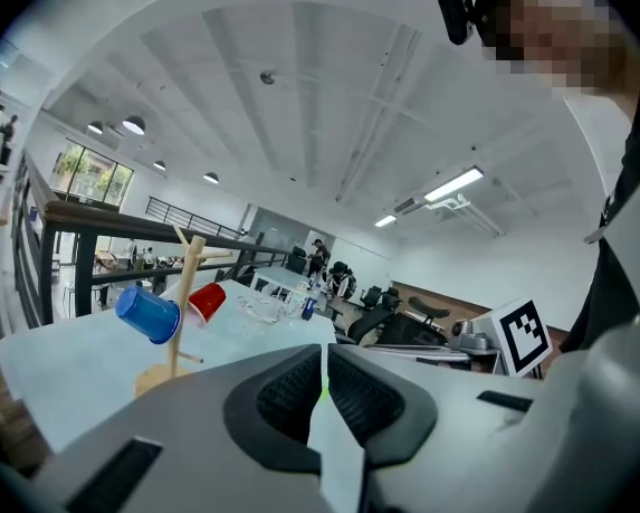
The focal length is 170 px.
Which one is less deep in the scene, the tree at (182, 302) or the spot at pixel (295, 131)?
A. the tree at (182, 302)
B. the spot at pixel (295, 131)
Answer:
A.
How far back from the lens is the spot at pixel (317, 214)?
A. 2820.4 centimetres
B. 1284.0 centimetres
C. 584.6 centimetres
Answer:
C.
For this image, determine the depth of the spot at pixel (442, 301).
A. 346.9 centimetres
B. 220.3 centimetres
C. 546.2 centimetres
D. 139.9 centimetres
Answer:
A.
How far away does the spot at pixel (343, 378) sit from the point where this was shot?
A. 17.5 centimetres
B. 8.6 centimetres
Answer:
B.
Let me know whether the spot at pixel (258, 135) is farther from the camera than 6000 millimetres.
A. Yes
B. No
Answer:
B.
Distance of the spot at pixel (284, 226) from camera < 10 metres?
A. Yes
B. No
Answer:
A.
